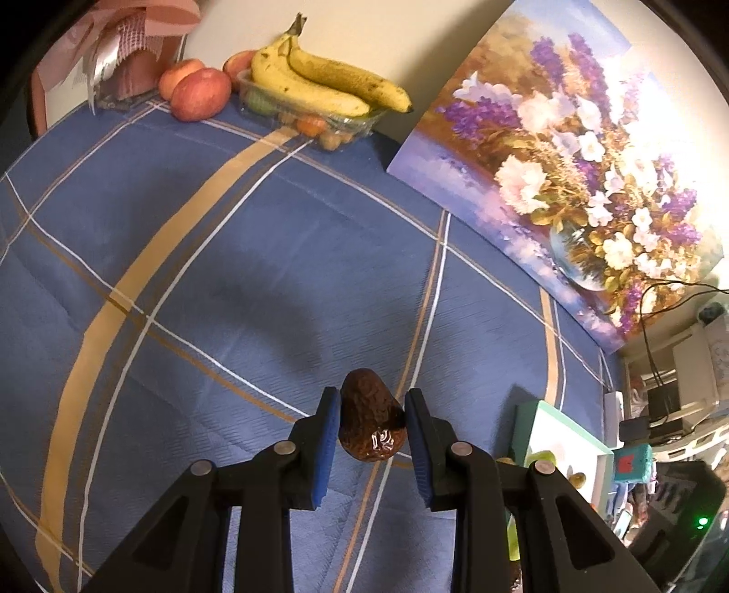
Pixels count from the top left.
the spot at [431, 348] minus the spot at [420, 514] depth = 60 mm
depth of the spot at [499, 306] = 309 mm
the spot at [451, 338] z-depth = 257 mm
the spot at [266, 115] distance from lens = 268 mm
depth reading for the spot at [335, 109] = 246 mm
